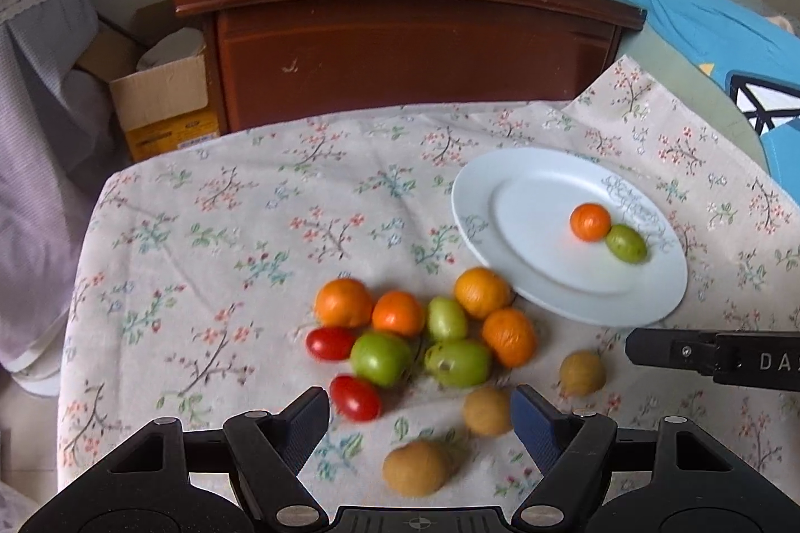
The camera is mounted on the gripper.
- The small orange @ [508, 332] — how wide is it in reality?
- approximately 27 mm
- How much distance separates the camera from the small orange @ [508, 332]?
- approximately 223 mm
- How far back from the lens is the white plate @ [514, 201]?
- approximately 333 mm
